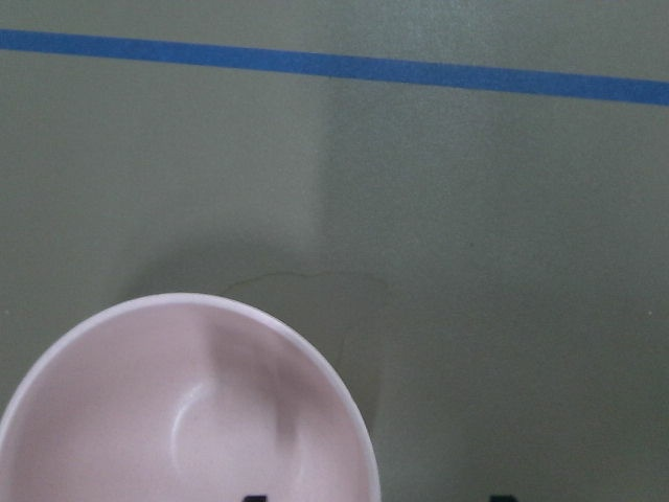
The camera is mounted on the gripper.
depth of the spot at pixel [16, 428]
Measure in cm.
The spot at pixel [16, 428] sits about 14.8 centimetres away.

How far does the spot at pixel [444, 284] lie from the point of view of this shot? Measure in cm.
That's 19.4 centimetres.

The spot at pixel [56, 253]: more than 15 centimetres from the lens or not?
Yes

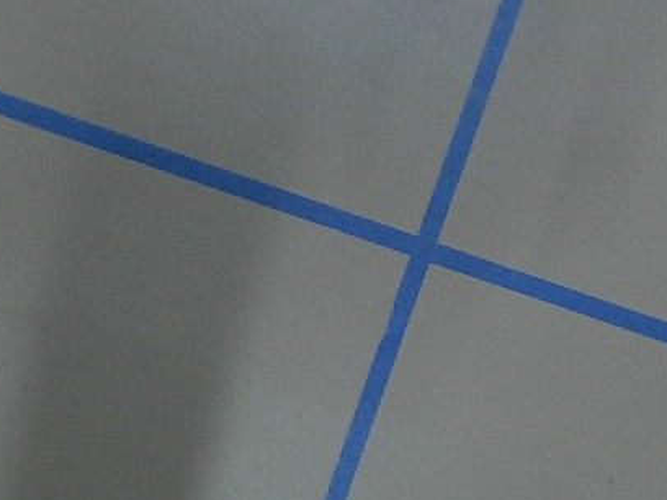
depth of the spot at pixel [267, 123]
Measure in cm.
The spot at pixel [267, 123] sits about 35.5 centimetres away.

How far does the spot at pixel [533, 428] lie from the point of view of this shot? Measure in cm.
That's 35.5 centimetres.

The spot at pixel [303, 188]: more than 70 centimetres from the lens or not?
No

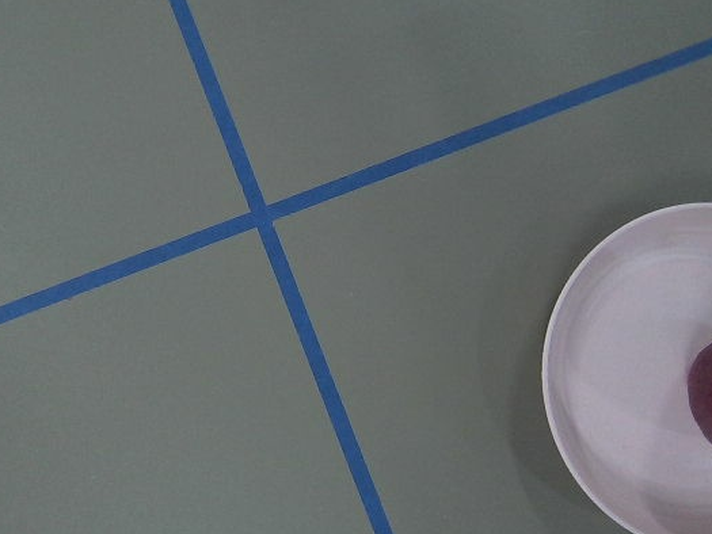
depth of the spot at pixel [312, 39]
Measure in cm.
The spot at pixel [312, 39] sits about 39.3 centimetres away.

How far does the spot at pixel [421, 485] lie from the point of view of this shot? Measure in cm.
That's 37.2 centimetres.

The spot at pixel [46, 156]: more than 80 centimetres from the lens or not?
No

